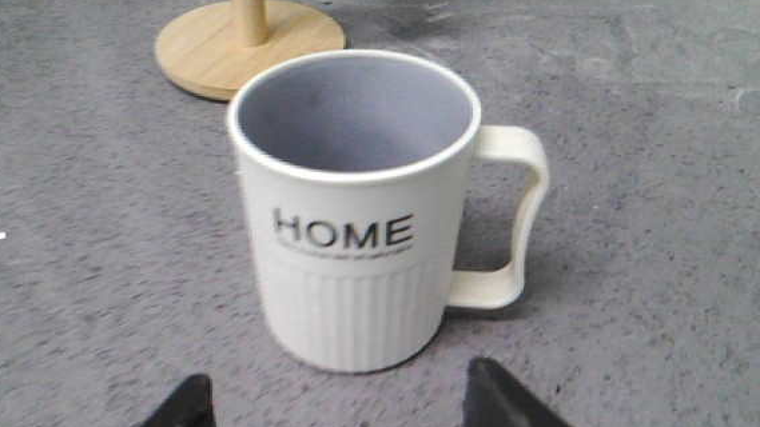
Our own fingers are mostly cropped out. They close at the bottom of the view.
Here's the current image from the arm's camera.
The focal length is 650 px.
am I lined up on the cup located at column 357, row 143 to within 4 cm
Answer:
Yes
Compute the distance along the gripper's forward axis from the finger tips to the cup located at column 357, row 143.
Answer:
6 in
